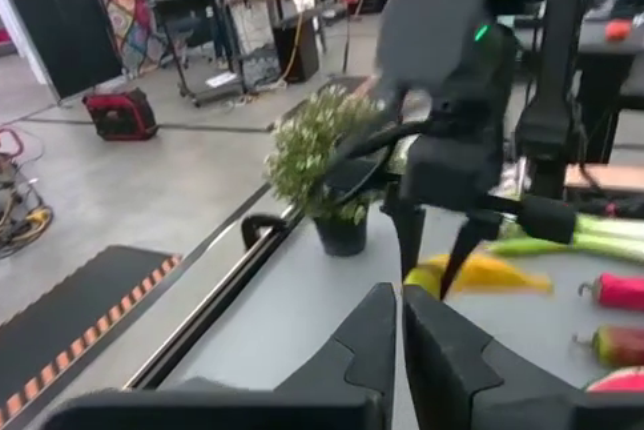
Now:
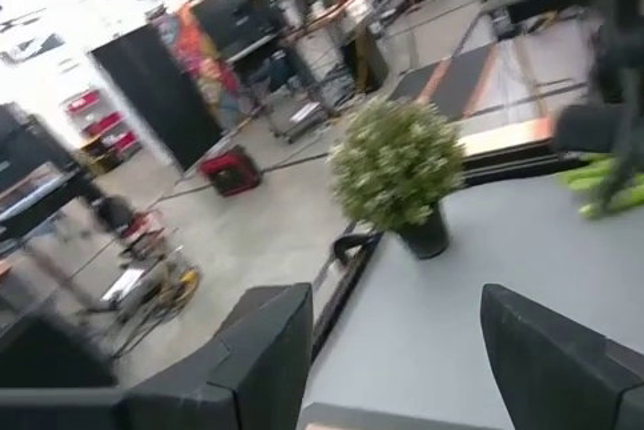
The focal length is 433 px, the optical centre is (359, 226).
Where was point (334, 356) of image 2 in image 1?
[226, 333]
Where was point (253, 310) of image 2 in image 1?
[110, 270]
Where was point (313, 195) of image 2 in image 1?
[211, 166]
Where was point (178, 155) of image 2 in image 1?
[56, 77]
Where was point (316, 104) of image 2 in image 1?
[234, 76]
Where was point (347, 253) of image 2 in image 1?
[257, 233]
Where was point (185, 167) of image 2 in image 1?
[64, 93]
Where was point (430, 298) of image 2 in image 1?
[337, 295]
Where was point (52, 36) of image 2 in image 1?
out of view
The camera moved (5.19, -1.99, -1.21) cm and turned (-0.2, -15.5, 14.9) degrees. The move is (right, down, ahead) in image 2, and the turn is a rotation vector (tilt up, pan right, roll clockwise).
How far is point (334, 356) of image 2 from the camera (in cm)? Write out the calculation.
Match in image 1: (226, 333)
Lens distortion: small
With the camera's turn undone = (226, 333) rotated by (0.2, 15.5, -14.9) degrees = (376, 342)
Disparity in x = 376 − 334 = 42 px
Pixels from centre = 376 − 359 = 17 px
Depth = (focal length × move right − pixels from centre × move ahead) ÷ disparity = (433 × 5.19 − 17 × (-1.21)) ÷ 42 = (2247.27 − (-20.57)) ÷ 42 = 2267.84 ÷ 42 = 54.0 cm
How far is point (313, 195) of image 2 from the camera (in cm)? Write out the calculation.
Match in image 1: (211, 166)
Lens distortion: small
With the camera's turn undone = (211, 166) rotated by (0.2, 15.5, -14.9) degrees = (322, 191)
Disparity in x = 322 − 313 = 9 px, too small to triangulate
Depth by eye ≈ 314.6 cm
